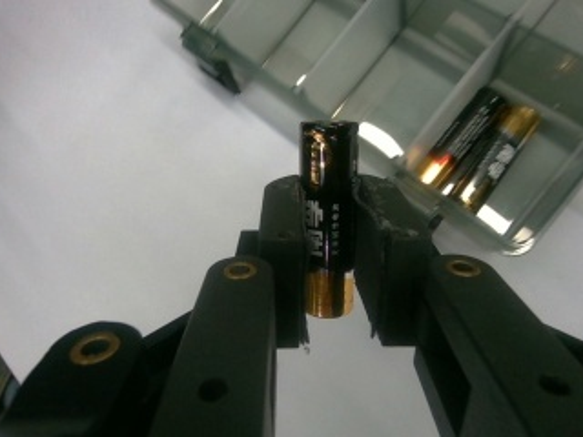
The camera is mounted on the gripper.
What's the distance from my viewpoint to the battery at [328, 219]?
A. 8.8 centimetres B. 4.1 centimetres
A.
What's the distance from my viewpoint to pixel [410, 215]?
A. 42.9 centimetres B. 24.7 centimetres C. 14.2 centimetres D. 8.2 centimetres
D.
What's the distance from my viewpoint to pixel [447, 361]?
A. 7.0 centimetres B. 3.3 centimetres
A.
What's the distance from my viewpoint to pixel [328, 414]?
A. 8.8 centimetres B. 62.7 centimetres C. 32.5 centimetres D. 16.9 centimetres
D.
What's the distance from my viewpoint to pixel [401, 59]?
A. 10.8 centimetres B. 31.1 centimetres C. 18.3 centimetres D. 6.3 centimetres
C.
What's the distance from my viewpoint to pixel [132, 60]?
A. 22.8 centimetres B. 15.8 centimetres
A.
